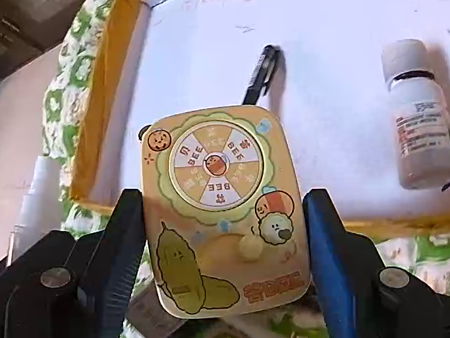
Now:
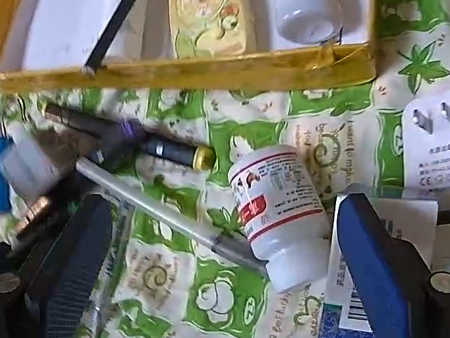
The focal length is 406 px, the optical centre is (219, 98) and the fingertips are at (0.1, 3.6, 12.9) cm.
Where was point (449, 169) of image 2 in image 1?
out of view
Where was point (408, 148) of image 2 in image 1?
out of view
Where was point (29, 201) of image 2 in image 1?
[150, 336]
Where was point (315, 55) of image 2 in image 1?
out of view
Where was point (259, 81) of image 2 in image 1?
[387, 232]
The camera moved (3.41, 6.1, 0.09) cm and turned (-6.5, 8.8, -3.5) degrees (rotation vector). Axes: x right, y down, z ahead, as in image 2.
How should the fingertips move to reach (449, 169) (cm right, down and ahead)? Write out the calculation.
Match in image 1: out of view, so can't triangulate
Depth by eye ≈ 14.0 cm
Right of the camera ≈ 9.1 cm
Down from the camera ≈ 2.8 cm
From the fingertips = (right, down, depth) - fingertips = (9.1, 2.8, 14.0) - (0.1, 3.6, 12.9) = (9.0, -0.8, 1.1) cm
Is that point where the fingertips would close? no
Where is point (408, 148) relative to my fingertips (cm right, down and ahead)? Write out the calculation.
Match in image 1: out of view, so can't triangulate
Depth by eye ≈ 15.8 cm
Right of the camera ≈ 8.0 cm
Down from the camera ≈ 2.1 cm
From the fingertips = (right, down, depth) - fingertips = (8.0, 2.1, 15.8) - (0.1, 3.6, 12.9) = (7.9, -1.5, 2.9) cm
Is that point where the fingertips would close? no
